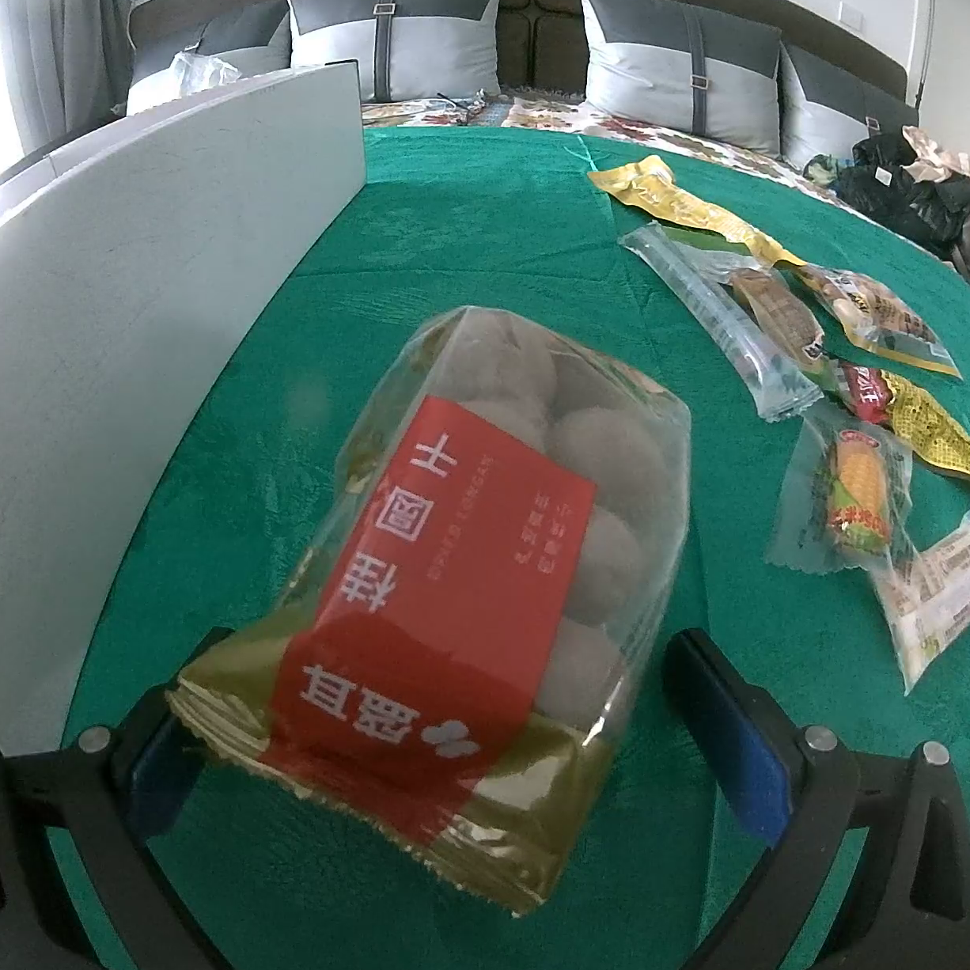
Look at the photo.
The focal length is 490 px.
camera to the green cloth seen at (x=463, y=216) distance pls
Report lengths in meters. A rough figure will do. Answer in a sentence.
From where the picture was taken, the green cloth seen at (x=463, y=216) is about 0.26m away.
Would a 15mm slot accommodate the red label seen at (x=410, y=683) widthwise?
No
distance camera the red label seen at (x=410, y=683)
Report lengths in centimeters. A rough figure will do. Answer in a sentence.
In camera coordinates, the red label seen at (x=410, y=683) has a depth of 6cm.
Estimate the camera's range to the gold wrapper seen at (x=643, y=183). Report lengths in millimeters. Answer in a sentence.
Measured from the camera, the gold wrapper seen at (x=643, y=183) is 273mm away.
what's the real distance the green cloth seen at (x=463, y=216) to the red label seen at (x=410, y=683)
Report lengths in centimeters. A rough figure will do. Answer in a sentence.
Measured point to point, the green cloth seen at (x=463, y=216) and the red label seen at (x=410, y=683) are 28cm apart.
